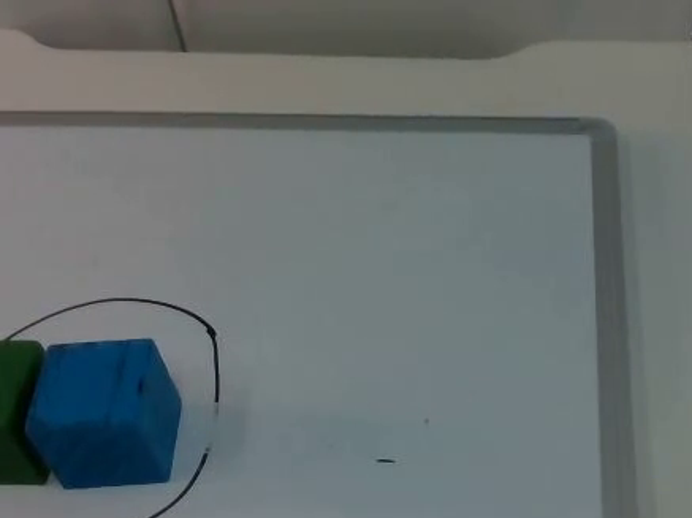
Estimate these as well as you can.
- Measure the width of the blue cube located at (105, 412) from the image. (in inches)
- 2.9 in
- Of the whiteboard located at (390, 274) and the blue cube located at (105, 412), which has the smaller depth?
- the blue cube
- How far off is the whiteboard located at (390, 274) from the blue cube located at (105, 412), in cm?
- 18.9 cm
